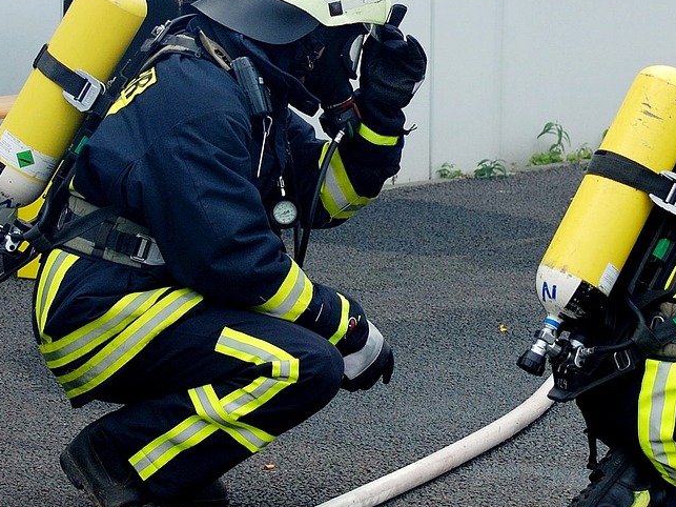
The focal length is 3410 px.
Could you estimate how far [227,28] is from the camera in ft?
28.2

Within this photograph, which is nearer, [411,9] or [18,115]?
[18,115]

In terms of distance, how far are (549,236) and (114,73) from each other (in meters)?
8.00

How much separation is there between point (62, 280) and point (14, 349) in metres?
4.12

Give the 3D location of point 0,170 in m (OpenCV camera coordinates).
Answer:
(-0.89, -0.22, 8.97)

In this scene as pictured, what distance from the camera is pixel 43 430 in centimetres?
1050

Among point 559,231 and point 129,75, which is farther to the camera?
point 129,75

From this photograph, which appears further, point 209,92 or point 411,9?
point 411,9

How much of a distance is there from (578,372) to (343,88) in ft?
5.05

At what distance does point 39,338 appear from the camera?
856cm

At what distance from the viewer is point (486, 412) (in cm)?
1102

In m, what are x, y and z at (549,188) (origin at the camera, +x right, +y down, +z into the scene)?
(1.21, -0.37, 19.51)

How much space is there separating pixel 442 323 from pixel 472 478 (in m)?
3.83

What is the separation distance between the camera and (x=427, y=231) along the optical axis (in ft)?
56.3

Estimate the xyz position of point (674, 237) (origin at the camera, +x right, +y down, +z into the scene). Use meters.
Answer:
(0.76, -0.04, 7.70)

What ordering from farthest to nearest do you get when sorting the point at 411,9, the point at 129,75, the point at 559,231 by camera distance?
the point at 411,9 > the point at 129,75 > the point at 559,231

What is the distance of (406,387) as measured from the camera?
1160cm

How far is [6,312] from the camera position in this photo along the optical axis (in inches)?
536

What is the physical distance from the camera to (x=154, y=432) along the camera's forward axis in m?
8.48

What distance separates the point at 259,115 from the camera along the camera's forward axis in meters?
8.42

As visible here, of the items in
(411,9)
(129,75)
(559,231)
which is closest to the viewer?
(559,231)

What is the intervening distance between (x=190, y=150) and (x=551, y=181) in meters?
12.0

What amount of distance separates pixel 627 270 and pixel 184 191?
1.06 m
